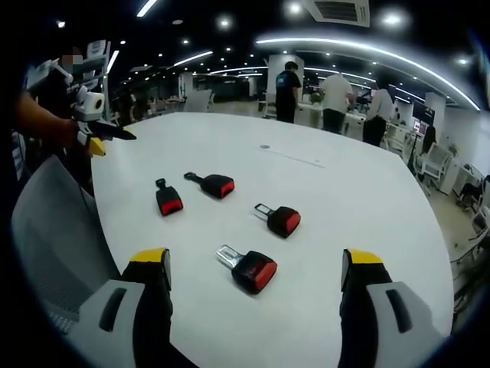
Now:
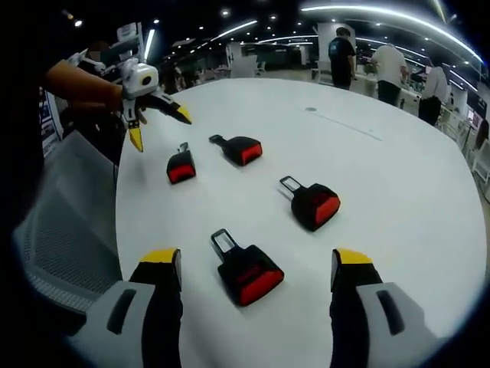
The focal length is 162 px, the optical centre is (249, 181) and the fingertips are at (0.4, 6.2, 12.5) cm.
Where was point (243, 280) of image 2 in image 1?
[253, 272]
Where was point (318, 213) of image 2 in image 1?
[288, 225]
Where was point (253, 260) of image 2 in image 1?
[254, 259]
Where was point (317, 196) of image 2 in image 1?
[285, 213]
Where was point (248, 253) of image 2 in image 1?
[249, 256]
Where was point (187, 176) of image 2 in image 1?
[176, 209]
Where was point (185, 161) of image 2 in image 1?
[173, 196]
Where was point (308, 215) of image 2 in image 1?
[282, 226]
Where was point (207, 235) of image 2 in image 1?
[212, 252]
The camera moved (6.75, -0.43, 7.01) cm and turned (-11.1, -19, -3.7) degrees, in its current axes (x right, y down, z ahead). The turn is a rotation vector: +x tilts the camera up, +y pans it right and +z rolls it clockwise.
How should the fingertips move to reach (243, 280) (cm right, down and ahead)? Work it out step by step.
Match in image 1: (253, 272)
Lens distortion: large, but it has little effect on this depth
Without the rotation = (253, 272) rotated by (11.1, 19, 3.7) degrees = (302, 240)
Shift in x = 302 − 243 = 59 px
Pixels from centre = 302 − 249 = 53 px
Depth = (focal length × move right − pixels from centre × move ahead) / shift = (162 × 6.75 − 53 × 7.01) / 59 = (1093.5 − 371.53) / 59 = 721.97 / 59 = 12.2 cm
Right of the camera ≈ -0.5 cm
Down from the camera ≈ 8.6 cm
From the fingertips = (right, down, depth) − fingertips = (-0.5, 8.6, 12.2) − (0.4, 6.2, 12.5) = (-0.9, 2.4, -0.3) cm
If I closed now, would that point be between the fingertips? no
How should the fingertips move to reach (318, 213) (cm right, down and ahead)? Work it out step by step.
Match in image 1: (288, 225)
Lens distortion: too large to triangulate
Depth by eye ≈ 16.4 cm
Right of the camera ≈ 7.6 cm
Down from the camera ≈ 3.5 cm
From the fingertips = (right, down, depth) − fingertips = (7.6, 3.5, 16.4) − (0.4, 6.2, 12.5) = (7.2, -2.7, 3.9) cm
If I closed now, would that point be between the fingertips? no
